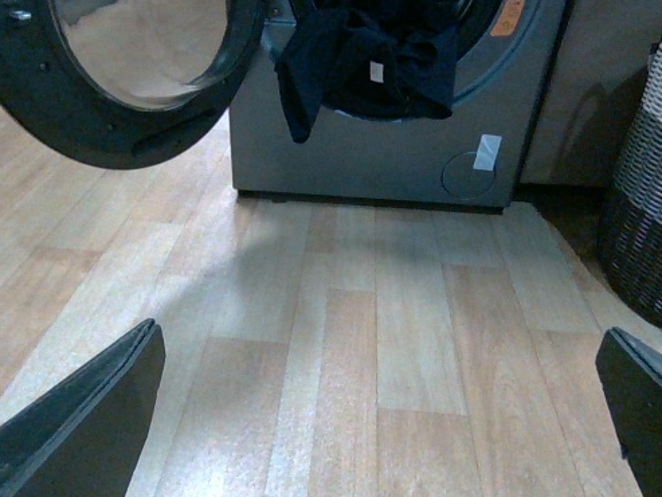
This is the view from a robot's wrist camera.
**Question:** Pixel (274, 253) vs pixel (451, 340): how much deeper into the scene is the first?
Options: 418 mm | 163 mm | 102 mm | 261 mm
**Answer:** 163 mm

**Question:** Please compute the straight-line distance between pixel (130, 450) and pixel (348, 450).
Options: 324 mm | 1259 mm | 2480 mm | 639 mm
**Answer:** 639 mm

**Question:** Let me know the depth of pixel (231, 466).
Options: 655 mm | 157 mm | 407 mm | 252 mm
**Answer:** 655 mm

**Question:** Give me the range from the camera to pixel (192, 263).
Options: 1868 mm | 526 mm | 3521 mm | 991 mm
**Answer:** 991 mm

